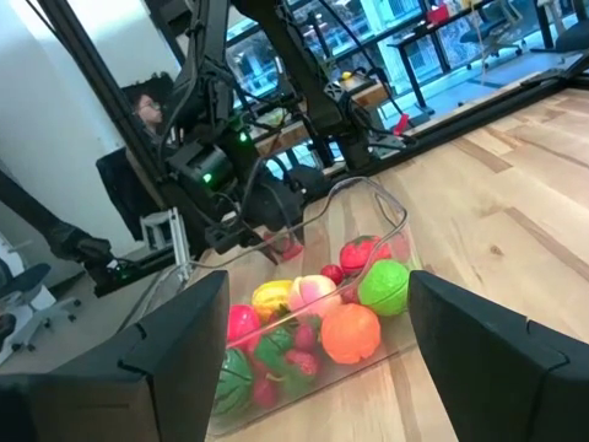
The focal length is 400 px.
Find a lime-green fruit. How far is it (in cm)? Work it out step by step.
Position in the image: (384, 284)
Endpoints: (383, 260), (383, 314)
Size in pixels = 314 - 260 = 54 px
Real size ≈ 4.2 cm
Depth = focal length · real size / size in pixels = 400 · 4.2 / 54 = 31.1 cm
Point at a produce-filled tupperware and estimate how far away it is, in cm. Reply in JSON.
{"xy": [315, 325], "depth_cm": 30.7}
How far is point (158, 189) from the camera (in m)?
0.765
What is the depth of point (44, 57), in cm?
355.2
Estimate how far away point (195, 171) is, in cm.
43.9
